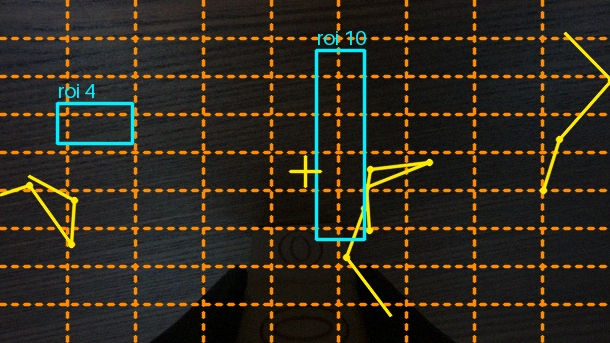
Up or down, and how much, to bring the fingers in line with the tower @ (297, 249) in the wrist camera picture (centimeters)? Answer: Up by 1.0 centimetres
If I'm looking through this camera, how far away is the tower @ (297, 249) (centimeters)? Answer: Approx. 9.4 centimetres
